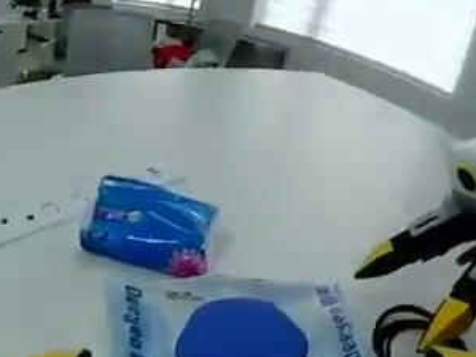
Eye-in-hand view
The depth of the small blue packet at (140, 223) is 12 inches.
The real width of the small blue packet at (140, 223) is roughly 3 inches.
The depth of the wipes pack at (218, 346) is 10 inches.
